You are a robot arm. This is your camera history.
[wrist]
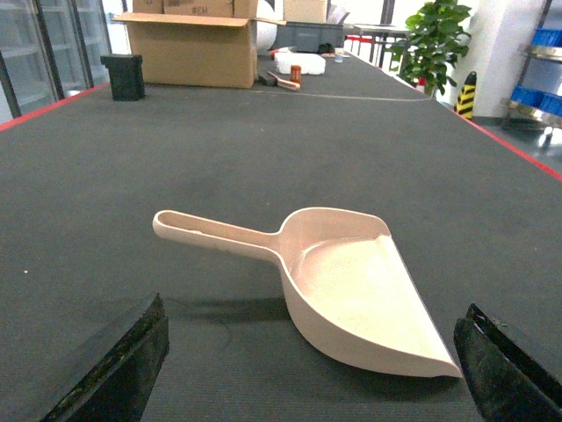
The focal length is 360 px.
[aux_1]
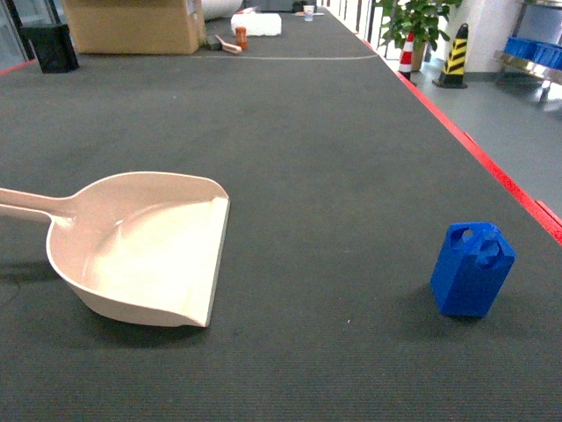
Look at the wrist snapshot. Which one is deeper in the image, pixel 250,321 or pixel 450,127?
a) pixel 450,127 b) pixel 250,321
a) pixel 450,127
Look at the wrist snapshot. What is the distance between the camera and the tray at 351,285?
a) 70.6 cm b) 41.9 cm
b) 41.9 cm
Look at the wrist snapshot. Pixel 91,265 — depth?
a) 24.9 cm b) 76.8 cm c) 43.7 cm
c) 43.7 cm
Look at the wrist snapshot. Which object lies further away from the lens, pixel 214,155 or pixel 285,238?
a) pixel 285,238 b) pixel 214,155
b) pixel 214,155
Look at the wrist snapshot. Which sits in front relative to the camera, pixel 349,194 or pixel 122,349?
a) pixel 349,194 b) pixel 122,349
b) pixel 122,349
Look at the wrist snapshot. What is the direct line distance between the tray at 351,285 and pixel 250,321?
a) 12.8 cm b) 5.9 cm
a) 12.8 cm
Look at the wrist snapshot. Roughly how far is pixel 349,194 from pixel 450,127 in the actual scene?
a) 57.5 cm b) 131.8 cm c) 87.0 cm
a) 57.5 cm
